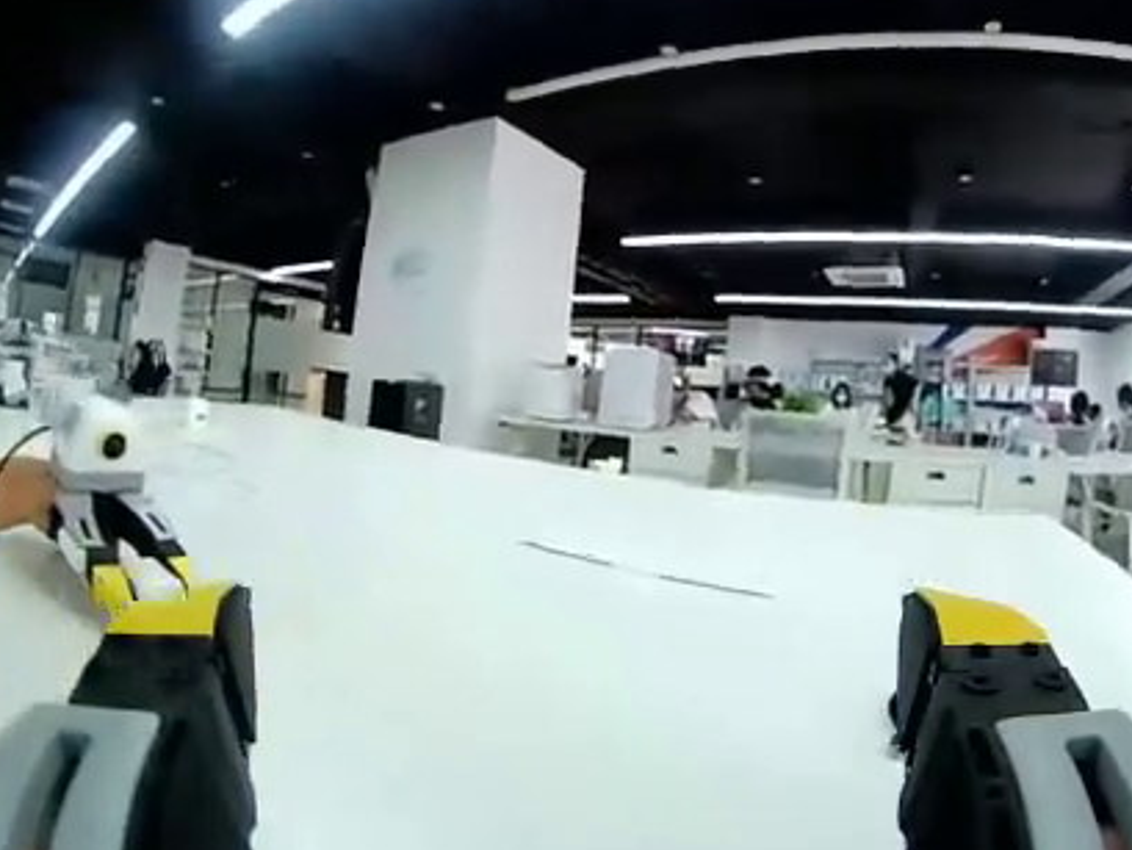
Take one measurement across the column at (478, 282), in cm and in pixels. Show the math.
Real size ≈ 145.0 cm
Edge pixels: (364, 265), (572, 296)
Size in pixels = √((572 − 364)² + (296 − 265)²) = 210 px
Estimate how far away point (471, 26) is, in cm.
272.7
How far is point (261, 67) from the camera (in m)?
2.958
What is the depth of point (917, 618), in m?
0.093
